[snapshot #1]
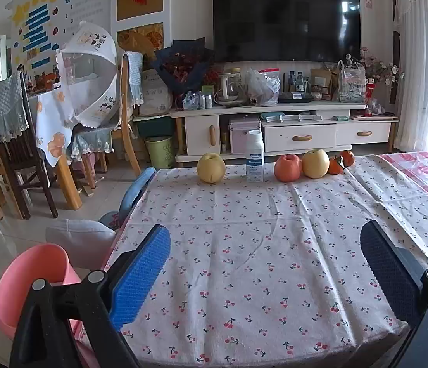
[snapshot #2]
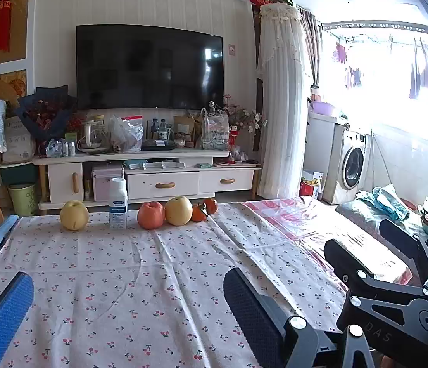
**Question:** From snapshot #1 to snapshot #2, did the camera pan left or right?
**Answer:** right

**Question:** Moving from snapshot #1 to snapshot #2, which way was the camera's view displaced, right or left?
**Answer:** right

